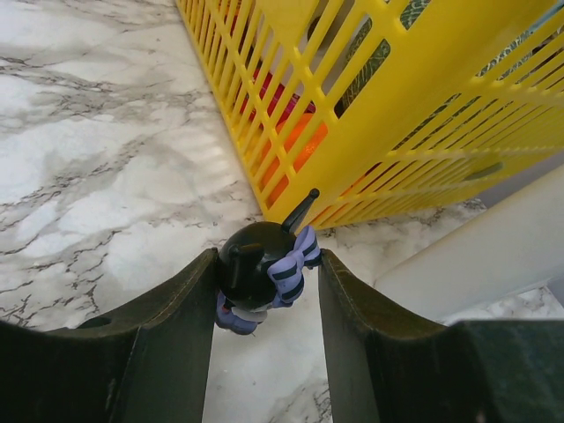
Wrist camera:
Seen from the camera, the purple striped bow at column 286, row 272 lies at a depth of 12 centimeters.
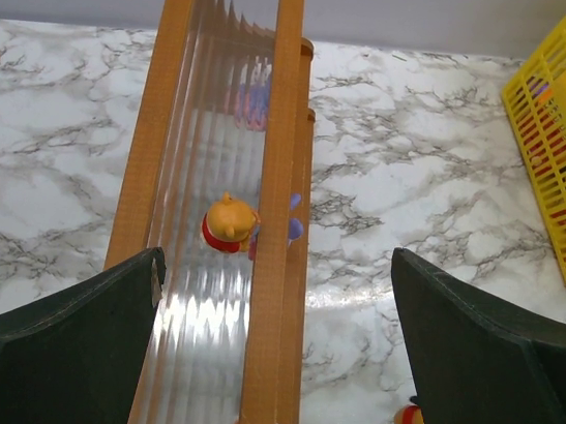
Seen from the camera, the orange toy at column 231, row 228 lies at a depth of 21 centimeters.
